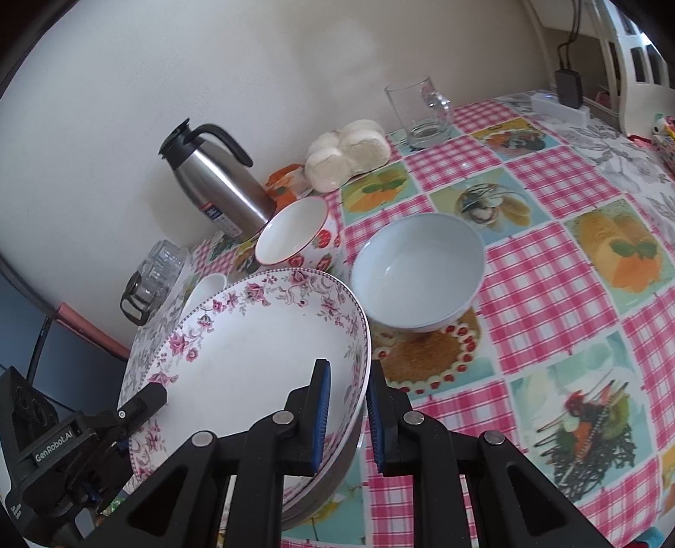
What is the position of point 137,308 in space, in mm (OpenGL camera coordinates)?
(-581, -86, -606)

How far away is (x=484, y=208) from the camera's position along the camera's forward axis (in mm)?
265

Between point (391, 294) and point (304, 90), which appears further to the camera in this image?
point (304, 90)

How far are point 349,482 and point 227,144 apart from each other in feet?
1.651

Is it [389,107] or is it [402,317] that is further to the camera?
[389,107]

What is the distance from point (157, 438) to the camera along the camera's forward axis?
0.431ft

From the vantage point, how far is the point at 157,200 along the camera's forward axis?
61.7cm

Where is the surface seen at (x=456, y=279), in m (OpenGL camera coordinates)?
(0.098, -0.004, -0.204)

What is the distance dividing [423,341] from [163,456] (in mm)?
232

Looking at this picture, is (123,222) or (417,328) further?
(123,222)

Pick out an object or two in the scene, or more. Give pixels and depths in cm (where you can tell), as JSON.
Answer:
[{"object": "steel thermos jug", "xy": [214, 183], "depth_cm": 44.3}, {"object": "checked tablecloth", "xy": [555, 295], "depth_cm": 17.3}, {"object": "pale blue bowl", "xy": [419, 271], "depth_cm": 23.3}, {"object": "glass mug", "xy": [419, 111]}]

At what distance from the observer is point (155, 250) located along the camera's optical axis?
64.8cm

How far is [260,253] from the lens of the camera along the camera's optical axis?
34.1 cm

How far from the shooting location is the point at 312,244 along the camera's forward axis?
29.0cm

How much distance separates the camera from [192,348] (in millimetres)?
197

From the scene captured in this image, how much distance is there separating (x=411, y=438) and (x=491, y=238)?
0.238 m

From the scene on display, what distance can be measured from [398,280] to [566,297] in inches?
6.24

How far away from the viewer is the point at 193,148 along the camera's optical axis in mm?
403
